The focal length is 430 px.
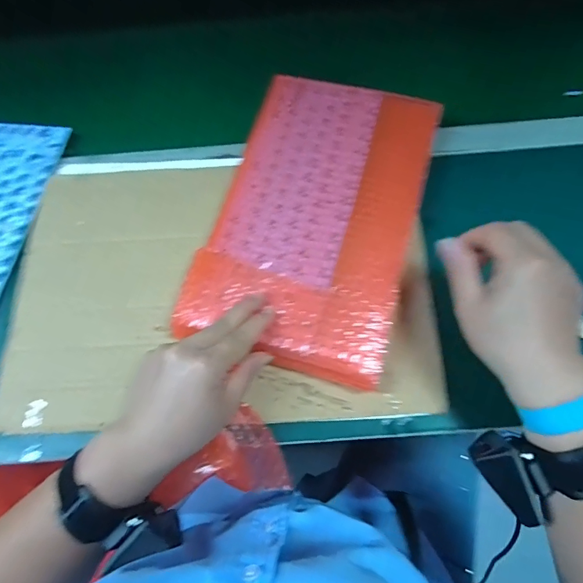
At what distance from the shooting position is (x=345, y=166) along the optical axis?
0.439 m

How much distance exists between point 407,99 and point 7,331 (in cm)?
48.7

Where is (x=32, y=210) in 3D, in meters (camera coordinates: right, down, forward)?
(-0.288, -0.089, 0.488)

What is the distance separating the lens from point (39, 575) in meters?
0.318

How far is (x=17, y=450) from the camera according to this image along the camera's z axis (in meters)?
0.384

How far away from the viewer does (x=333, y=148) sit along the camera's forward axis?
0.450 meters

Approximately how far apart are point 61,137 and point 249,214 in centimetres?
27.4

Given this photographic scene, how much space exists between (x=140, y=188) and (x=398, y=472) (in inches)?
19.63

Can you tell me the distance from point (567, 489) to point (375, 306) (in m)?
0.193

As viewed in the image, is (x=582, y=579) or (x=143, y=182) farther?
(x=143, y=182)

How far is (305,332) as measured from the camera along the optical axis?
371 mm

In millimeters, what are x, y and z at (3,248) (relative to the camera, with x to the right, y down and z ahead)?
(-307, -45, 467)

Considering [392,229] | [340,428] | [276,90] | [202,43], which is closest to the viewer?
[340,428]

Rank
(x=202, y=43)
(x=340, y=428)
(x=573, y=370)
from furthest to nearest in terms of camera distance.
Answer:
(x=202, y=43)
(x=340, y=428)
(x=573, y=370)

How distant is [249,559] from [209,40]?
0.833 m

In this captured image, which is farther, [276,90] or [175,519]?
[276,90]

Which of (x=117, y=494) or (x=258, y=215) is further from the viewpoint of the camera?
(x=258, y=215)

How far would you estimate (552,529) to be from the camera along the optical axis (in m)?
0.323

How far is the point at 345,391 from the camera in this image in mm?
381

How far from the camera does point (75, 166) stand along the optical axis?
1.626ft

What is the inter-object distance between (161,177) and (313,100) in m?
0.202

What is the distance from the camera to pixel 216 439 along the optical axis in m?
0.357

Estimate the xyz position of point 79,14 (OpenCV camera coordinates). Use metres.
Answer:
(-0.361, -0.473, 0.763)
